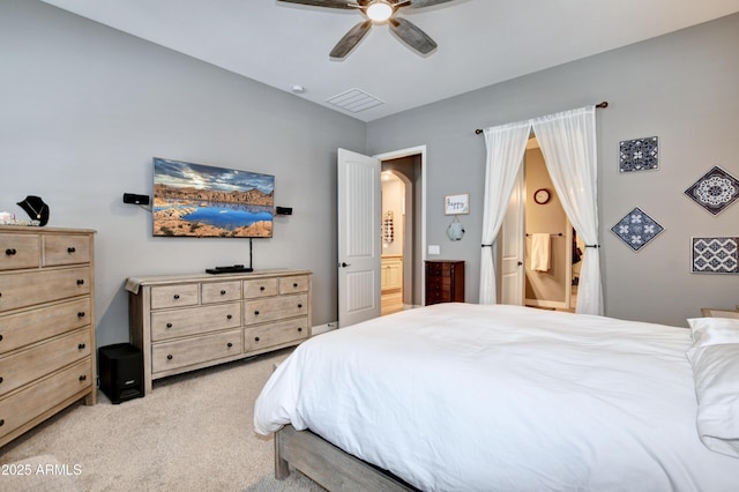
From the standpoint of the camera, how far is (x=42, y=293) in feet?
6.89

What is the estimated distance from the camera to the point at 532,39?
3.05 metres

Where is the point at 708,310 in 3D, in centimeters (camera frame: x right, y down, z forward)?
(255, 48, 260)

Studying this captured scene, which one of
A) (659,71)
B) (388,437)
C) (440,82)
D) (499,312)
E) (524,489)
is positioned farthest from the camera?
(440,82)

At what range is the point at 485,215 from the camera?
391cm

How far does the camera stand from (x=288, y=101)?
4.19 metres

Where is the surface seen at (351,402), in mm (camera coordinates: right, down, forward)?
(-70, 612, 1355)

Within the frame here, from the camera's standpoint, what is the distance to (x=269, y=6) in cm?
261

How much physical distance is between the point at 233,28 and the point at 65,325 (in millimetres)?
2563

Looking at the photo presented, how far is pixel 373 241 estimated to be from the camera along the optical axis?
4.86 m

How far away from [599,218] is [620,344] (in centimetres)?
214

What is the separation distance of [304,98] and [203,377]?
10.9ft

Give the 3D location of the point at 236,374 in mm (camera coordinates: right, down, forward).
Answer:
(-1201, 1160, 3121)

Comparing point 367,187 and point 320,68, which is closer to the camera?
point 320,68

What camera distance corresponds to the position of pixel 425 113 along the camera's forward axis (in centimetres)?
452

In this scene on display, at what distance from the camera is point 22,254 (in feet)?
6.50

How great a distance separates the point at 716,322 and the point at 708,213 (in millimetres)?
1799

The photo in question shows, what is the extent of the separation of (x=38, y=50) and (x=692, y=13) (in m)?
4.99

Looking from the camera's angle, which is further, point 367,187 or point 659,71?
point 367,187

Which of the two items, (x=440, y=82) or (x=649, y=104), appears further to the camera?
(x=440, y=82)

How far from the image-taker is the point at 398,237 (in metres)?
7.56

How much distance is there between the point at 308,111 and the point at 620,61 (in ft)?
10.9

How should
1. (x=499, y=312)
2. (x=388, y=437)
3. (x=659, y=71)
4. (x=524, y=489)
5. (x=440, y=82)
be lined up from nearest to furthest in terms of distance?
(x=524, y=489)
(x=388, y=437)
(x=499, y=312)
(x=659, y=71)
(x=440, y=82)
